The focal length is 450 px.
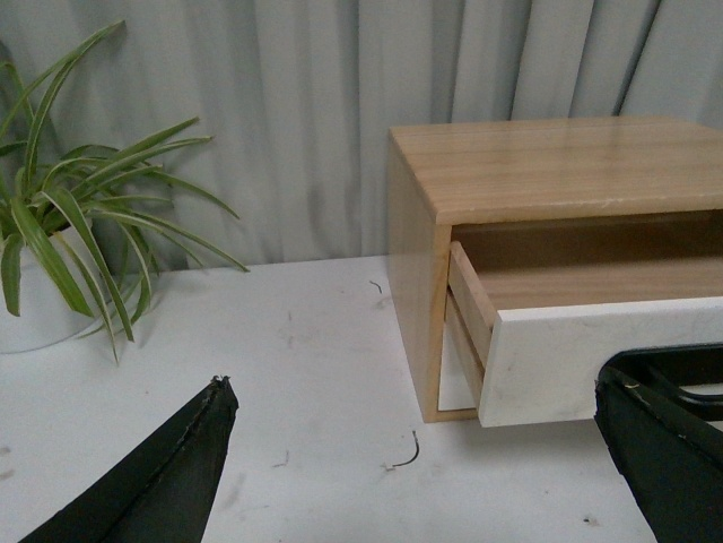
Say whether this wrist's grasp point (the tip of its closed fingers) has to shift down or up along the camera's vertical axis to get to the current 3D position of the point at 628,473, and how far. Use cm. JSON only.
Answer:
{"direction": "down", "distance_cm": 1.8}

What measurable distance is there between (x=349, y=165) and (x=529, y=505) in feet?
1.43

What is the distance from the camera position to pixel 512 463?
0.37m

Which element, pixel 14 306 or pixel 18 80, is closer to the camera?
pixel 14 306

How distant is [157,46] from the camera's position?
50.0cm

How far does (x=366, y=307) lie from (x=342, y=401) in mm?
159

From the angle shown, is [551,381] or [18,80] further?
[18,80]

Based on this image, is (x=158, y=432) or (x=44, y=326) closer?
(x=158, y=432)

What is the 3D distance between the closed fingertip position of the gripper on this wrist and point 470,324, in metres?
0.18

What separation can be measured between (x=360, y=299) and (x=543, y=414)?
0.35m

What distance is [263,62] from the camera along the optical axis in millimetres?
514

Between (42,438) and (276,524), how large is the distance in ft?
0.80

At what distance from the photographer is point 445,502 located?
0.34 m

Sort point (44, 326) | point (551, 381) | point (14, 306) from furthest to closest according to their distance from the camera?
point (44, 326), point (14, 306), point (551, 381)

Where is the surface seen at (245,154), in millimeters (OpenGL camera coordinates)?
(-149, 159, -578)

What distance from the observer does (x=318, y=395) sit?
44.6 centimetres

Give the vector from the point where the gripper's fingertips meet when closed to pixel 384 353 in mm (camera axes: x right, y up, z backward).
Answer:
(17, -61, -395)

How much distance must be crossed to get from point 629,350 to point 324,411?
274 millimetres

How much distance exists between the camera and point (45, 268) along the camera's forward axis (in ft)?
1.39

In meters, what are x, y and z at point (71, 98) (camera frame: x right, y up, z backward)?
(-0.335, 0.207, -0.516)

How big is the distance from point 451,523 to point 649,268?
27.5 centimetres

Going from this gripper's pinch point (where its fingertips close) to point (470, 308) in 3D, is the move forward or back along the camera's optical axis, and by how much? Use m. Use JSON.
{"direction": "forward", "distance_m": 0.174}

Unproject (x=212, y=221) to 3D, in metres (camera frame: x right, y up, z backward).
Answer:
(-0.204, 0.078, -0.618)

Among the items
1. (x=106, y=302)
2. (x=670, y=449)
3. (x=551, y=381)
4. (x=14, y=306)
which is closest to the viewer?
(x=670, y=449)

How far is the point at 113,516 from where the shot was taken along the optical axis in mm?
62

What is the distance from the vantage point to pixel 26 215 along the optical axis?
1.407 feet

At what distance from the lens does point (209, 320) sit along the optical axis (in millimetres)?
556
